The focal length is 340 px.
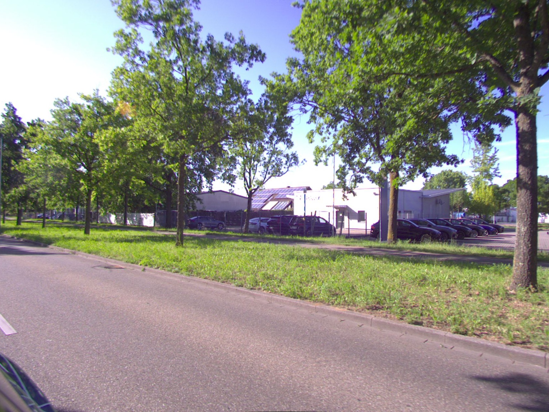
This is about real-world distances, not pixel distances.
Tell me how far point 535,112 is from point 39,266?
12892 millimetres

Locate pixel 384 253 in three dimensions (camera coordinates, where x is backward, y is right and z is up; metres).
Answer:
(-12.15, 3.96, -1.66)

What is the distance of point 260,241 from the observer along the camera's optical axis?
1776 cm

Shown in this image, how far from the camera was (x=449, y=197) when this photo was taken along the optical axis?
4897 cm

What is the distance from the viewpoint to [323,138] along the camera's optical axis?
19.3 metres

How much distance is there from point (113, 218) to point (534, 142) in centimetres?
5698

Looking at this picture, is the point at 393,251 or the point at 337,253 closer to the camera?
the point at 337,253

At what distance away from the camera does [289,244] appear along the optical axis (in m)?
15.8

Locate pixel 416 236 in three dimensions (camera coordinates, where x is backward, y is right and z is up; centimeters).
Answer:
(-2298, 967, -199)

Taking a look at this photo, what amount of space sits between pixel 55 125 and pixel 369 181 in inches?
744

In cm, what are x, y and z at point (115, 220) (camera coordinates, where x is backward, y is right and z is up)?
(-5360, -2436, -212)

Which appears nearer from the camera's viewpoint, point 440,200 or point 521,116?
point 521,116

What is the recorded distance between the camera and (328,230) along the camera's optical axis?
25.6 m

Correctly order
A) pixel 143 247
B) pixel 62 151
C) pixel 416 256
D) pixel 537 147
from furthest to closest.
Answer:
pixel 62 151, pixel 143 247, pixel 416 256, pixel 537 147

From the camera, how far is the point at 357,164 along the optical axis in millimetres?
20704

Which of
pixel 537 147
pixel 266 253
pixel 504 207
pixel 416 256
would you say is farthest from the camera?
pixel 504 207

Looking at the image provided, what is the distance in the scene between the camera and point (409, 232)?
23.2 metres

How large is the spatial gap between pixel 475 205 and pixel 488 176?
23.3 ft

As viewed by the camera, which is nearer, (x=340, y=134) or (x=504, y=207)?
(x=340, y=134)

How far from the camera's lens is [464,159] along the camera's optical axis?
1377 cm

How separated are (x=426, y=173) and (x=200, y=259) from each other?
438 inches

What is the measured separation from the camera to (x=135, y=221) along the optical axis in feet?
157

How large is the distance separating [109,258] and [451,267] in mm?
10458
